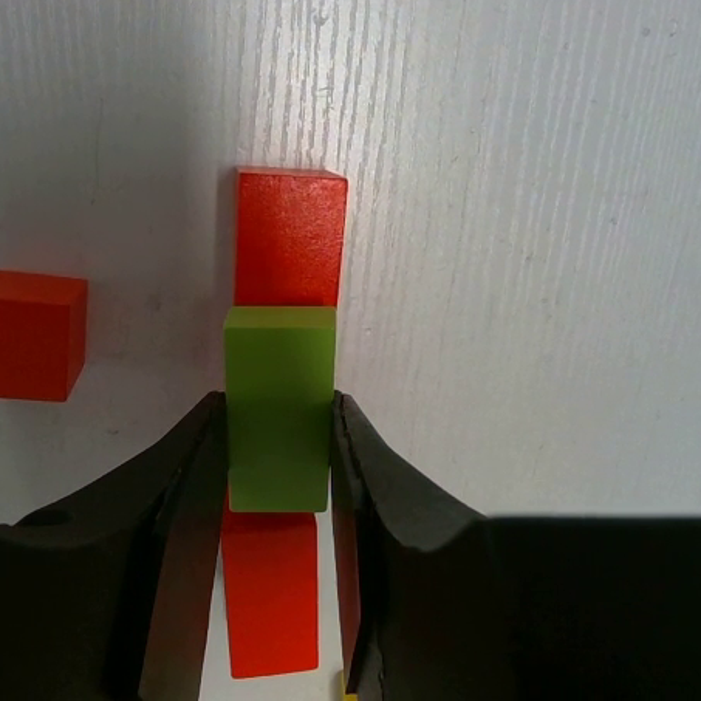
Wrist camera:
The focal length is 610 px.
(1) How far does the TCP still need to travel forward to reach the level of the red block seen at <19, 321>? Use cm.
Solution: 0.9 cm more.
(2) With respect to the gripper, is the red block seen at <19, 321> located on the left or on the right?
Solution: left
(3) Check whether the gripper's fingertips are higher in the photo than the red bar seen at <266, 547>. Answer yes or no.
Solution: Yes.
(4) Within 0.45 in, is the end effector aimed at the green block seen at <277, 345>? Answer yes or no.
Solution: no
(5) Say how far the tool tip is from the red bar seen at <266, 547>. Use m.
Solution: 0.037 m away.
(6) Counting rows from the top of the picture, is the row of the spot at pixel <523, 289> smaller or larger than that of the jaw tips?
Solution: The row number is smaller for the spot at pixel <523, 289>.
